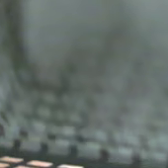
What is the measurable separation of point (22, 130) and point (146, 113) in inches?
5.88

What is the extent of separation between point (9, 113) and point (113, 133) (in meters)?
0.132

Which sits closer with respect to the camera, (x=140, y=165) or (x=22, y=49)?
(x=140, y=165)

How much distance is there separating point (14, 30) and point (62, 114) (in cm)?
11.8

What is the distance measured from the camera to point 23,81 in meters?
0.393

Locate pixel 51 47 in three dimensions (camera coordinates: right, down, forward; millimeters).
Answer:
(-34, -41, 382)

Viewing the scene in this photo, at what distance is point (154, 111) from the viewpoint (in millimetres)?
320

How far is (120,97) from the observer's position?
0.338 m

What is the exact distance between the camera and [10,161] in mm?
354

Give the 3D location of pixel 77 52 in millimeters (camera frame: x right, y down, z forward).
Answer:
(-5, -34, 366)

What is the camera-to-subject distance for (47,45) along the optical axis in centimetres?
38.4

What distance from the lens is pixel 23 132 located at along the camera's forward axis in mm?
386

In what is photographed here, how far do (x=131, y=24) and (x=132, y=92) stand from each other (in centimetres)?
7.2

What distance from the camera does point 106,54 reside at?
13.82 inches

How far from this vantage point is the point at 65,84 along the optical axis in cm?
36.8

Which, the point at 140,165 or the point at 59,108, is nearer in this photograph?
the point at 140,165

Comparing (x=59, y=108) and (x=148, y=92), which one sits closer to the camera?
(x=148, y=92)
